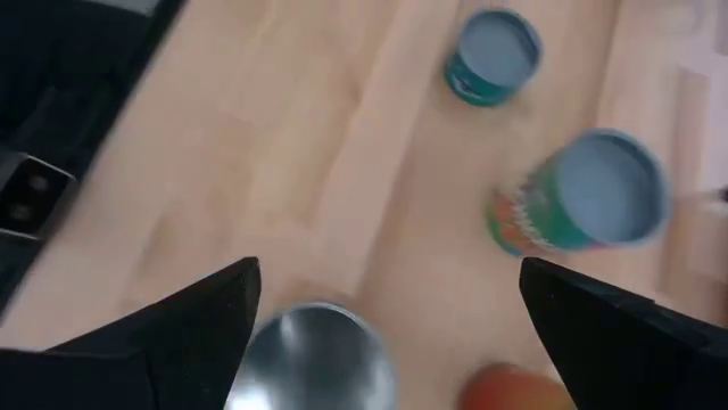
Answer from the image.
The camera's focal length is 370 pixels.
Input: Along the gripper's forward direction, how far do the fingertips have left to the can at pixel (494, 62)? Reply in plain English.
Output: Moving straight along its axis, the tool tip reaches the level of the can at pixel (494, 62) after 18.4 cm.
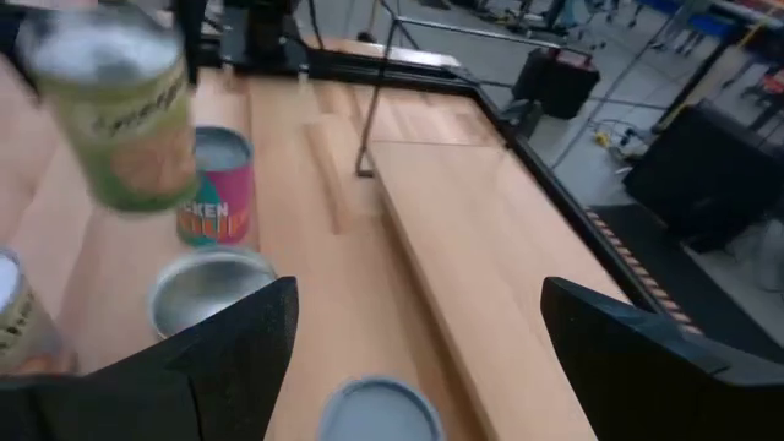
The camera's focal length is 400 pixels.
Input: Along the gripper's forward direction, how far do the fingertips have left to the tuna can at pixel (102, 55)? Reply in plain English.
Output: Moving straight along its axis, the tool tip reaches the level of the tuna can at pixel (102, 55) after 9.5 cm.
